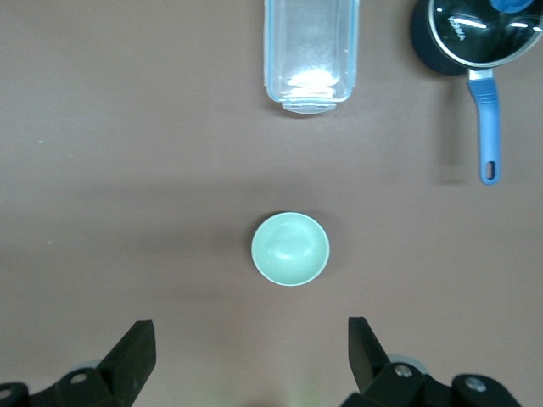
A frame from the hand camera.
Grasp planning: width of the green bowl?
14.0cm.
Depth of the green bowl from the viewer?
62.0cm.
